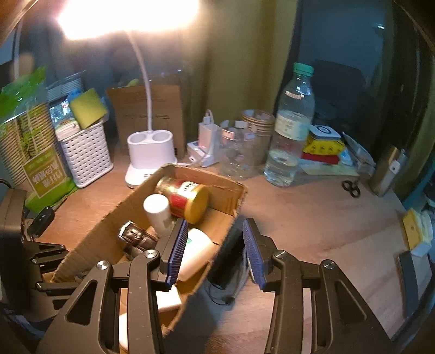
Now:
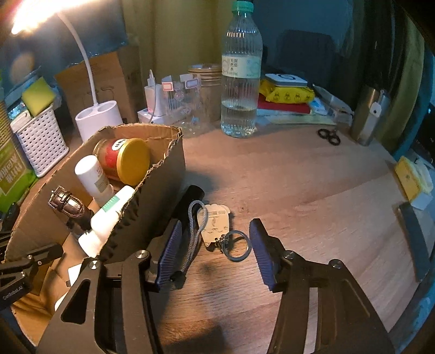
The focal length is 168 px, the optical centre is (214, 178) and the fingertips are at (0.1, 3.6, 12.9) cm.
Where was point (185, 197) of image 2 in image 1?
[239, 241]
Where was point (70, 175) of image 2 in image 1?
[133, 206]
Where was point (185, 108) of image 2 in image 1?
[240, 157]
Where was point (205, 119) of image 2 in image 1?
[250, 164]
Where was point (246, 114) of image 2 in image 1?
[288, 168]
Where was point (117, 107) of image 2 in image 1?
[172, 138]
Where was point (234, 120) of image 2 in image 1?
[277, 169]
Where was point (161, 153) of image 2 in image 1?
[223, 202]
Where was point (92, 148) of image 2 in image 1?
[155, 184]
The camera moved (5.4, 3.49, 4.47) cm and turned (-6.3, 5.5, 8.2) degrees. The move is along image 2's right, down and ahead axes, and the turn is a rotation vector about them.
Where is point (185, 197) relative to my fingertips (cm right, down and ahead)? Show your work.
Match in image 1: (239, 241)
Lens distortion: too large to triangulate
Depth by eye ≈ 17.7 cm
Right of the camera ≈ -3.2 cm
Down from the camera ≈ 2.1 cm
Offset = (right, down, depth) − fingertips = (-3.2, 2.1, 17.7) − (0.1, 3.6, 12.9) = (-3.3, -1.5, 4.8) cm
Would the fingertips close on that exact spot? no
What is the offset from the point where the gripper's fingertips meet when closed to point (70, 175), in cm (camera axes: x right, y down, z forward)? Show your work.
Match in image 1: (133, 206)
Lens distortion: too large to triangulate
Depth by eye ≈ 14.7 cm
Right of the camera ≈ -17.5 cm
Down from the camera ≈ -0.4 cm
Offset = (right, down, depth) − fingertips = (-17.5, -0.4, 14.7) − (0.1, 3.6, 12.9) = (-17.6, -4.0, 1.8) cm
Would the fingertips close on that exact spot? no
